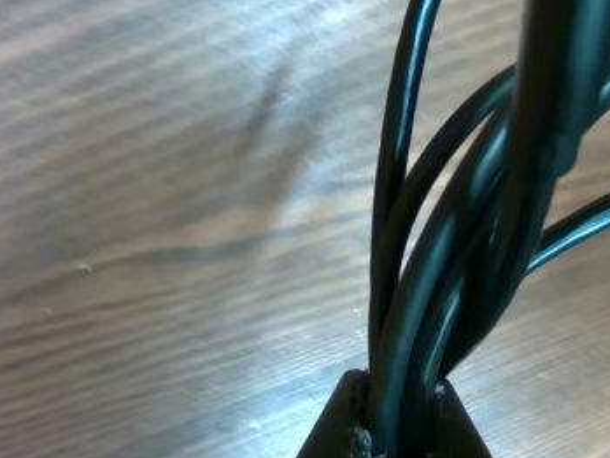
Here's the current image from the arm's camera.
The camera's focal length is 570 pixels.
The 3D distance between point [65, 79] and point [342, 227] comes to 10.9 centimetres.
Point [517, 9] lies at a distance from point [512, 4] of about 0.3 centimetres.
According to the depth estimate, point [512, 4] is 22.1 centimetres from the camera.
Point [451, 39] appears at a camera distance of 21.9 centimetres.
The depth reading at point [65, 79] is 20.6 centimetres.
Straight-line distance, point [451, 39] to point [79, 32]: 13.4 centimetres.
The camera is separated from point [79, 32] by 20.4 centimetres.
